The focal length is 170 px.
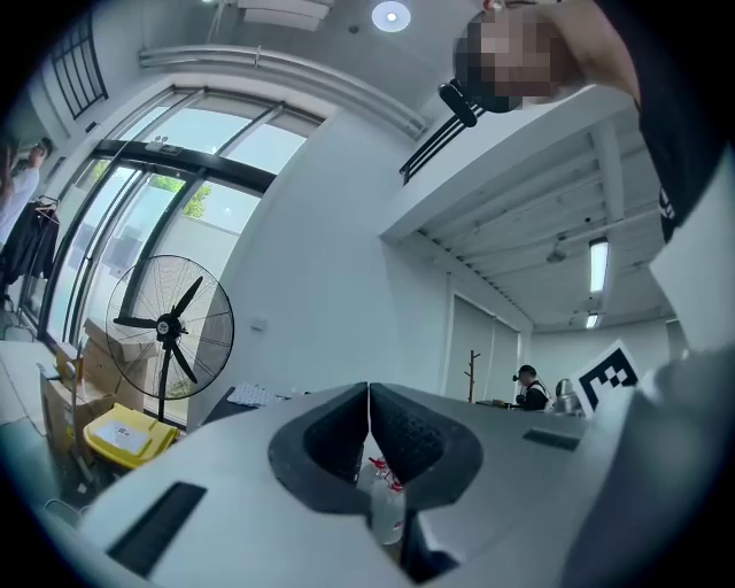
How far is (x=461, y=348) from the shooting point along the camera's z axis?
231.6 cm

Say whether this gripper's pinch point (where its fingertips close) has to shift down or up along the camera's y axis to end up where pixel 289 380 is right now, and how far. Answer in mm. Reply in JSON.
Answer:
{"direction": "down", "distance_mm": 610}

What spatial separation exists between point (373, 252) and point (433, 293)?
2.980 feet

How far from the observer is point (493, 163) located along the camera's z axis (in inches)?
30.53

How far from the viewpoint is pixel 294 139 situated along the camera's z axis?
1.843m

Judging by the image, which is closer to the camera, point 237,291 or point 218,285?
point 218,285

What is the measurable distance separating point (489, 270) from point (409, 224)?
5.618ft

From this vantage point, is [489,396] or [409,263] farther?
[489,396]

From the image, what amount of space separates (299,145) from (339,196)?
124.3cm

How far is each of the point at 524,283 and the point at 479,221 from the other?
5.769 feet

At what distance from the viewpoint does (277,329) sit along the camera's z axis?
3.973 ft

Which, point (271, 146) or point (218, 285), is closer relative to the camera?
point (218, 285)

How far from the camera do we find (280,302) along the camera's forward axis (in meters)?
1.255

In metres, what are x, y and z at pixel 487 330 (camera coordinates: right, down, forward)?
(2.234, 0.668, 2.790)

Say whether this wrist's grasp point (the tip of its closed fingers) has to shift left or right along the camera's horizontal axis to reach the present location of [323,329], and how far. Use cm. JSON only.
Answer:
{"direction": "left", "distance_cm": 36.0}

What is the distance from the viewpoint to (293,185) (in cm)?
144.4

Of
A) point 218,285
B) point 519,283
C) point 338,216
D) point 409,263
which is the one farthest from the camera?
point 519,283

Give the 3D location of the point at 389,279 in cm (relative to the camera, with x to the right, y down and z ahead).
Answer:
(23.9, -14.9, 175.6)

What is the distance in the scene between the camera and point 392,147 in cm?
224.3

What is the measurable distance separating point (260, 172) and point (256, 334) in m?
1.785

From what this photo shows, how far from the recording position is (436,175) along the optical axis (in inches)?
44.22

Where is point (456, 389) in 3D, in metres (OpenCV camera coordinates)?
(1.302, 1.390, 2.158)

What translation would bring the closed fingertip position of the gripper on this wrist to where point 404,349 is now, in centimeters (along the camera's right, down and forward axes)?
(38.5, 51.9, 160.0)

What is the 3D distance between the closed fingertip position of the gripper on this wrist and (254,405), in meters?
0.891

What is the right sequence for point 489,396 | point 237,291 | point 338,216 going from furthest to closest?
1. point 489,396
2. point 338,216
3. point 237,291

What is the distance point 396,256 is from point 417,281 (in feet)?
1.244

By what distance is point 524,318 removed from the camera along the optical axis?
140.11 inches
